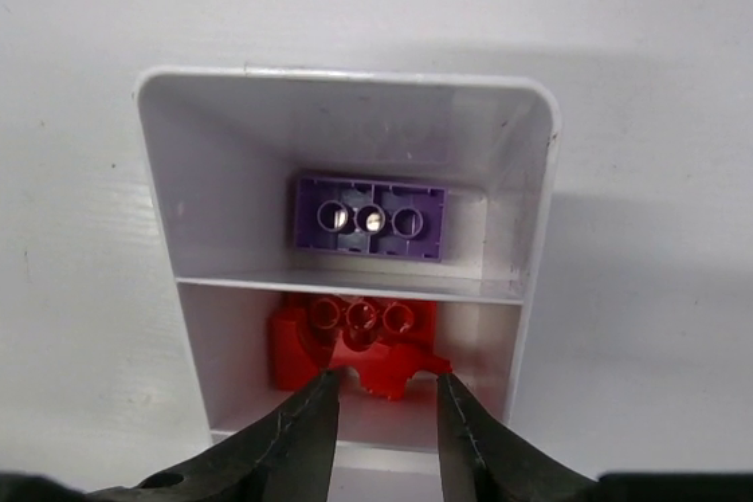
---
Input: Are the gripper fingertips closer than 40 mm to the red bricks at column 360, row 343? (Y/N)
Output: N.
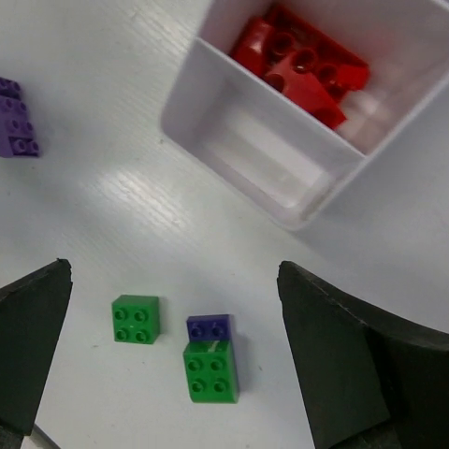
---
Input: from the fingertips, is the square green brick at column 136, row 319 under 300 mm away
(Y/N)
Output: Y.
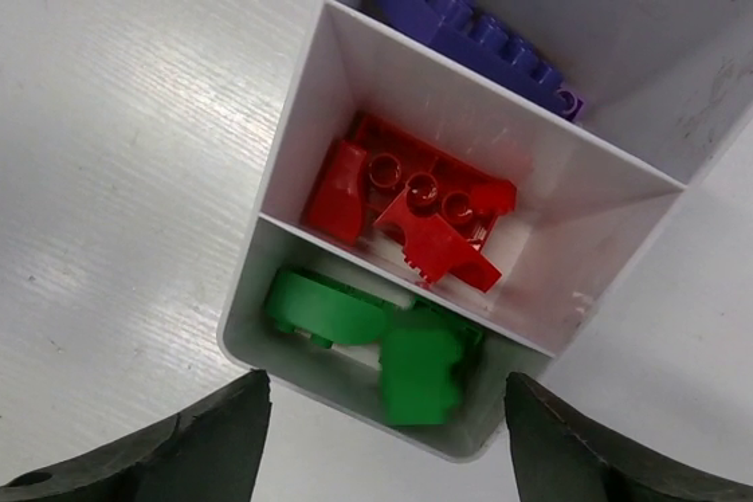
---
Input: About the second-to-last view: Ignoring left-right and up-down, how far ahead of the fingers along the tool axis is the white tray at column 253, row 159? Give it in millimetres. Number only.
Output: 113
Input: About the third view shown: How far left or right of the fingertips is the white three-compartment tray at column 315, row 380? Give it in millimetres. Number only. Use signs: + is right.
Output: -26
